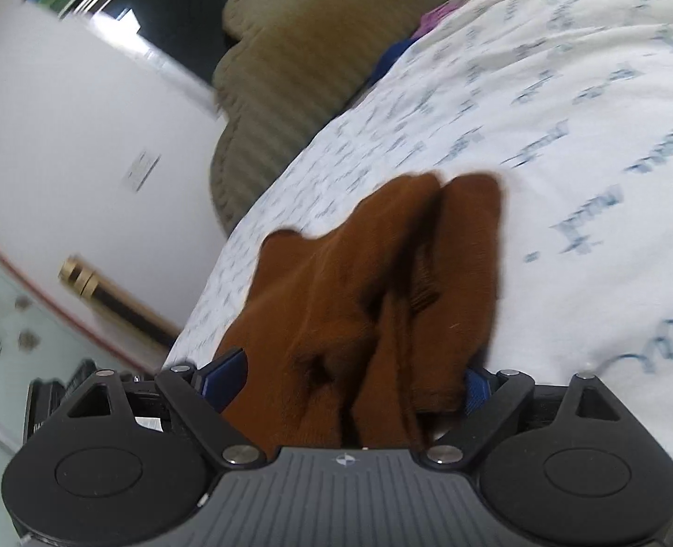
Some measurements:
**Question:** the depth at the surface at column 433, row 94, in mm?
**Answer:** ~376 mm.

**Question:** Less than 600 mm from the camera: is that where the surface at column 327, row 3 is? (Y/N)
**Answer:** N.

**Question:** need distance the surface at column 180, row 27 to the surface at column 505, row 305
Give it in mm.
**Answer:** ~1781 mm.

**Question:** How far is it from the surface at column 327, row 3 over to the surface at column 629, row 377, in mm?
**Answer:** ~1737 mm.

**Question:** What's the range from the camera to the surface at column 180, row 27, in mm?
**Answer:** ~1208 mm.

